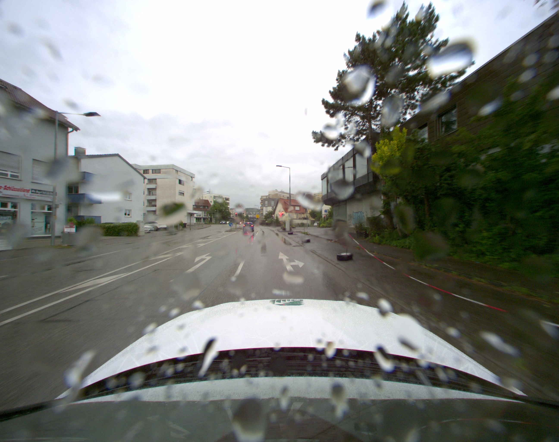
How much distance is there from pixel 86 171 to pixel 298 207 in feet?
175

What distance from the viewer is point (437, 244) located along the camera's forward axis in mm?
8662

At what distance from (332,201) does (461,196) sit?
1707 cm

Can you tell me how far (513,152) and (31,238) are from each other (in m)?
26.7

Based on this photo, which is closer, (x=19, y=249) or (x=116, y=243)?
(x=19, y=249)

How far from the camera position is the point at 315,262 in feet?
24.8

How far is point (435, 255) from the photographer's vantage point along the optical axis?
25.2 feet

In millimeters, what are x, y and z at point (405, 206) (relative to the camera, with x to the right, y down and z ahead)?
(6309, -668, 10851)

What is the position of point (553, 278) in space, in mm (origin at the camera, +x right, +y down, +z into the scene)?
(5929, 1268, 4595)

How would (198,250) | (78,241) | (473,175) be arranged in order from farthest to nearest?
(78,241) → (198,250) → (473,175)

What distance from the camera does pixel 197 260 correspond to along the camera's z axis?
8.05 meters

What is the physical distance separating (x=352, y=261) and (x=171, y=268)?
6055 mm

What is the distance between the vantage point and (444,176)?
7.23 meters

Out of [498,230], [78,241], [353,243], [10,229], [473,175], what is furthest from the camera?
[10,229]

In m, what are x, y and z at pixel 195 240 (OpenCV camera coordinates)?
(-6.79, 1.60, 16.05)

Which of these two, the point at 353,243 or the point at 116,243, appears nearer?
the point at 353,243

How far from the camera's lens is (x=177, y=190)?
5235cm

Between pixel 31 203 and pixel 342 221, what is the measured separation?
27310 millimetres

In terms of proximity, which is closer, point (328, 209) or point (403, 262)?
point (403, 262)

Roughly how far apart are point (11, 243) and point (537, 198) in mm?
20785

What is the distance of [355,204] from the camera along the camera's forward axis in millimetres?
20794

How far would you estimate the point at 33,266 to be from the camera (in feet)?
23.9

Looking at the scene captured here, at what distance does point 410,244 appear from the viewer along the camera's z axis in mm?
9551
